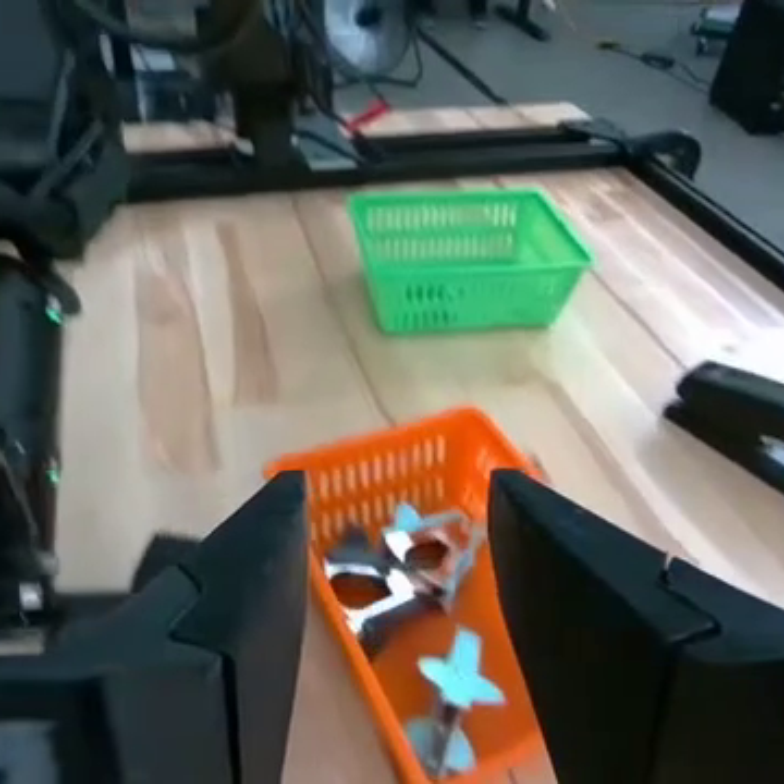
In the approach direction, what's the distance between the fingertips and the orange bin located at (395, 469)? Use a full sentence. For the fingertips to be even with the orange bin located at (395, 469), the arm must advance 213 millimetres.
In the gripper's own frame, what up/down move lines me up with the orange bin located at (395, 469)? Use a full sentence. In the tool frame, the vertical correction needed to align with the orange bin located at (395, 469) is 101 millimetres down.
